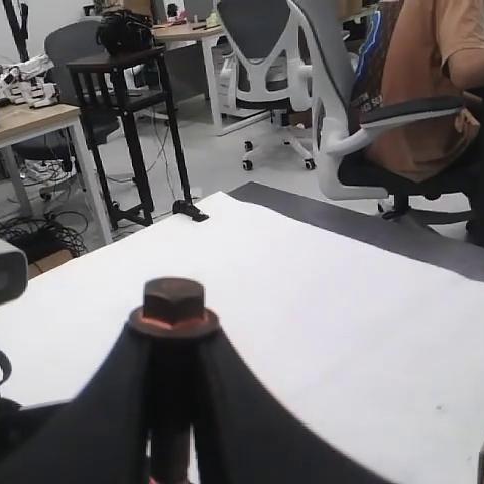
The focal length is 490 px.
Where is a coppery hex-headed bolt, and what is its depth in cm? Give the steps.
Pixel: (174, 299)
Edge pixels: (143, 301), (204, 301)
Apparent size = 204 − 143 = 61 px
Actual size ≈ 1.3 cm
Distance = focal length × actual size / apparent size = 490 × 1.3 / 61 = 10.4 cm
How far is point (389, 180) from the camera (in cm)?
159.4
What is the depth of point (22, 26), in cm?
217.9
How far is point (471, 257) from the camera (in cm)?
56.5
